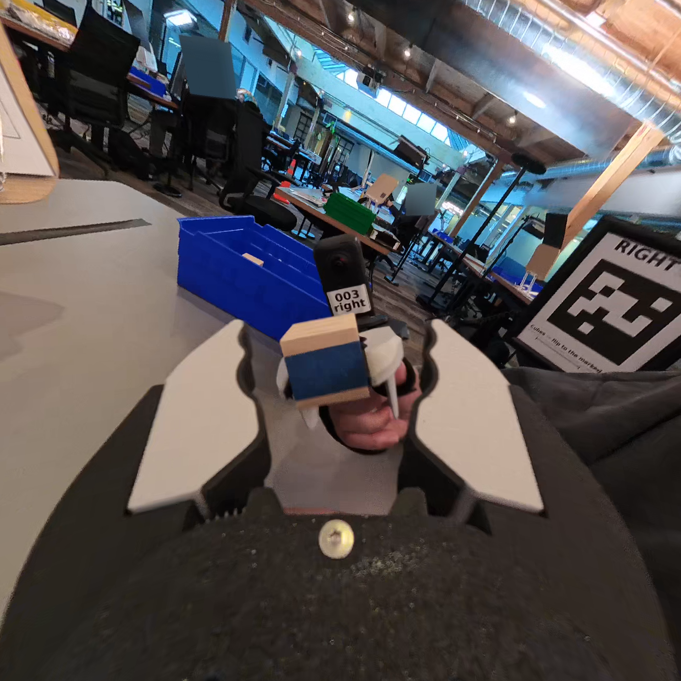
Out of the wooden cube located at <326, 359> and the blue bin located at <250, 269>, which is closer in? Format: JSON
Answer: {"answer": "wooden cube"}
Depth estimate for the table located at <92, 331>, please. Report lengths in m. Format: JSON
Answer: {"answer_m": 0.31}
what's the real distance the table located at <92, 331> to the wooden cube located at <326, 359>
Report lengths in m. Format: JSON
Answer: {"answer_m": 0.31}
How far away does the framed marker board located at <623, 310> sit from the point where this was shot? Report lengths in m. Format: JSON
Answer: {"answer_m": 0.54}
